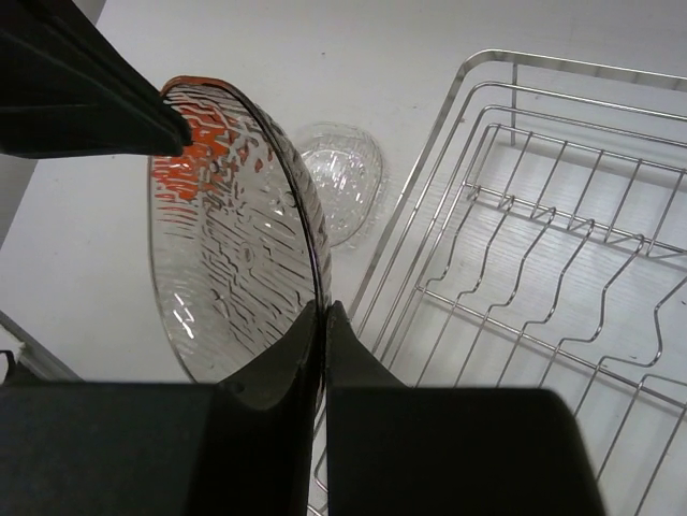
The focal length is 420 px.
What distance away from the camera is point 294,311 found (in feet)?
0.537

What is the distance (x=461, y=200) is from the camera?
0.419 metres

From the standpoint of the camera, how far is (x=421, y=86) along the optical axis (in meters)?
0.460

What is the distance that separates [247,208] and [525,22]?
40.6cm

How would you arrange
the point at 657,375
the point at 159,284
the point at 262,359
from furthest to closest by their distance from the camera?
the point at 657,375 > the point at 159,284 > the point at 262,359

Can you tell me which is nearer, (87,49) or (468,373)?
(87,49)

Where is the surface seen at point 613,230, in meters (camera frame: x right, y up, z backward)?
(0.227, 0.028, -0.350)

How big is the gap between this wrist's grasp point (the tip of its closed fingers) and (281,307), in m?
0.027

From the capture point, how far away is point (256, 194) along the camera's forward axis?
166mm

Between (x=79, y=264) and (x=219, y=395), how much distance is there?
725mm

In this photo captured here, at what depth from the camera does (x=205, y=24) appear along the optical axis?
2.049 feet

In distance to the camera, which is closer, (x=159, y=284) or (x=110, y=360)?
(x=159, y=284)

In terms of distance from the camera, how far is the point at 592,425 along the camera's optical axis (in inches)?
13.37

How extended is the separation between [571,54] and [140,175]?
0.573 m

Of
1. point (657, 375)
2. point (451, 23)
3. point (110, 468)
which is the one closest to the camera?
point (110, 468)

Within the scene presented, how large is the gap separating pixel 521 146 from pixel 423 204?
0.354 ft

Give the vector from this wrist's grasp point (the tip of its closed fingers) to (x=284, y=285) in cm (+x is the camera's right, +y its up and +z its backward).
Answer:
(-1.7, 0.8, -1.6)

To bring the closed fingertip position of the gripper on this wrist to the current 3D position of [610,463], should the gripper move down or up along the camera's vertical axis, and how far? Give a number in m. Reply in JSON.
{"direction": "down", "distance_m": 0.142}

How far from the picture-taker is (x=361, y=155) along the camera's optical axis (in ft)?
1.557

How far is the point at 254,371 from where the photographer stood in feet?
0.278

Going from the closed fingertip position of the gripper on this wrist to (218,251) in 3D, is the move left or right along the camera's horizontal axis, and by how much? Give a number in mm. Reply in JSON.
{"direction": "left", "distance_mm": 51}

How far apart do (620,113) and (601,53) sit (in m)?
0.065

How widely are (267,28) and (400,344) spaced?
45.9 centimetres

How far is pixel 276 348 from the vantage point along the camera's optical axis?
99 mm

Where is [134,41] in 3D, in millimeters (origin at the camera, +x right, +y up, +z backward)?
(-347, 370, -690)

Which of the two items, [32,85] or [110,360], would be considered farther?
[110,360]

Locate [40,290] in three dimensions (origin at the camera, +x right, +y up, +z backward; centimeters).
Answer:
(-49.3, -4.3, -67.5)
